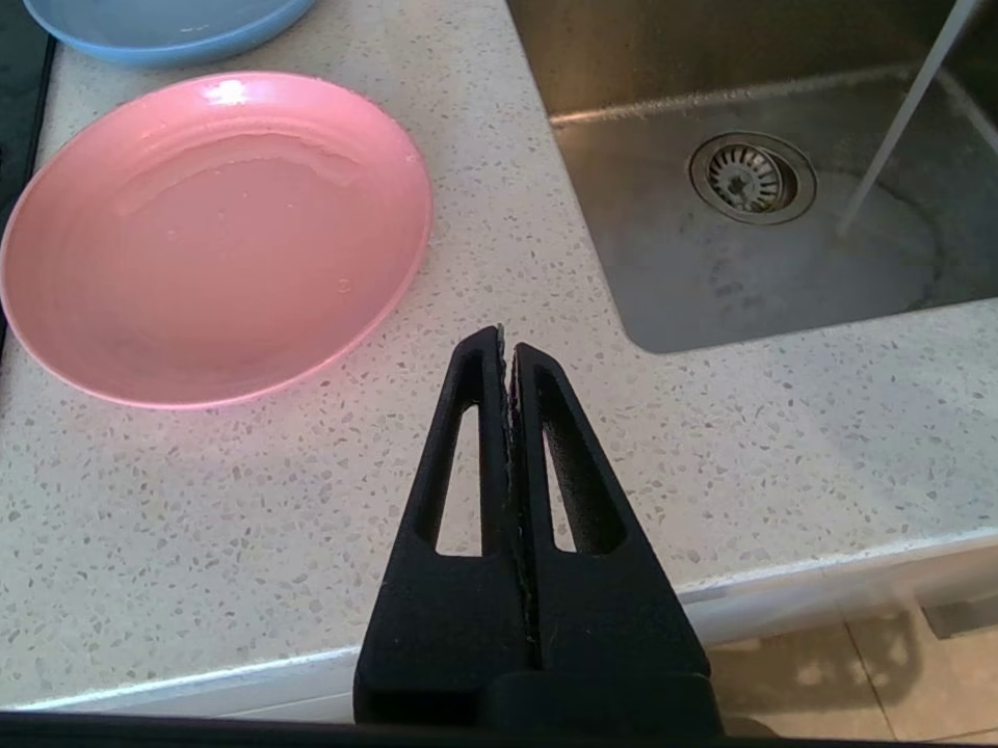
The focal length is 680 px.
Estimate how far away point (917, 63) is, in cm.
69.2
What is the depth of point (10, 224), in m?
0.324
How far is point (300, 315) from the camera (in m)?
0.318
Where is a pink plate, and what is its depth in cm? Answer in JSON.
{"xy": [215, 235], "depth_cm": 34.6}
